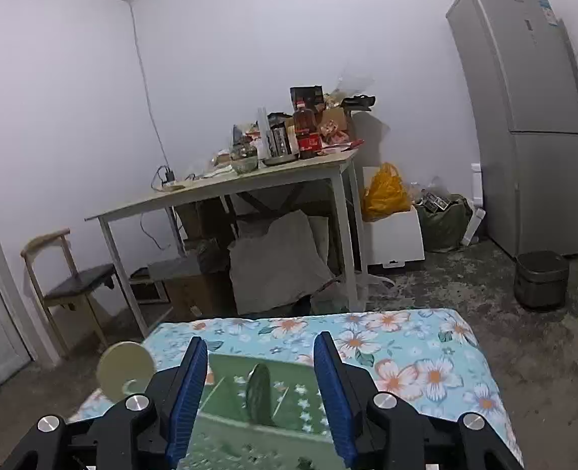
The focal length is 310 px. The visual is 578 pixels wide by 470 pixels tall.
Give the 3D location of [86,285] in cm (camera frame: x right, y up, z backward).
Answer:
(-101.5, -23.2, -130.7)

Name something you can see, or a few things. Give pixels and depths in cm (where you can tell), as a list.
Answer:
- rice cooker [541, 278]
- grey fridge [524, 117]
- wooden chair [70, 278]
- cluttered white desk [242, 182]: 104.1 cm
- pale green perforated utensil holder [262, 445]: 16.1 cm
- metal spoon [259, 394]: 17.3 cm

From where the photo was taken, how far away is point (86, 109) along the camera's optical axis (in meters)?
1.774

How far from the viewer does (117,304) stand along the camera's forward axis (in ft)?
6.240

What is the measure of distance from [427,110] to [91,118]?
2373 mm

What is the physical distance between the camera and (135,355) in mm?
223

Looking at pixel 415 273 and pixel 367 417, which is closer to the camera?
pixel 367 417

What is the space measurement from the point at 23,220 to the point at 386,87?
244.6cm

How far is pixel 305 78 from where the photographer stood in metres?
2.062

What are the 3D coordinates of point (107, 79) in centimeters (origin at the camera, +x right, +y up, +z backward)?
(-140.9, 131.1, -197.4)

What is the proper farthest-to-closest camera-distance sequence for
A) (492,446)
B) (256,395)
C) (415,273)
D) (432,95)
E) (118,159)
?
1. (118,159)
2. (432,95)
3. (415,273)
4. (256,395)
5. (492,446)

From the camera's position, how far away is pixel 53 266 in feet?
4.735

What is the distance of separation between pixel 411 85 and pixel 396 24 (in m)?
0.481

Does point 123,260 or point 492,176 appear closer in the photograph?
point 492,176

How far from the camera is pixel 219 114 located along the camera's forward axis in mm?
2306

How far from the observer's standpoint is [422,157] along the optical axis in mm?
1995

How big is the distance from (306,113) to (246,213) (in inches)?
40.33

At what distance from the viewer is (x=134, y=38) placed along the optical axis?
2.255 meters
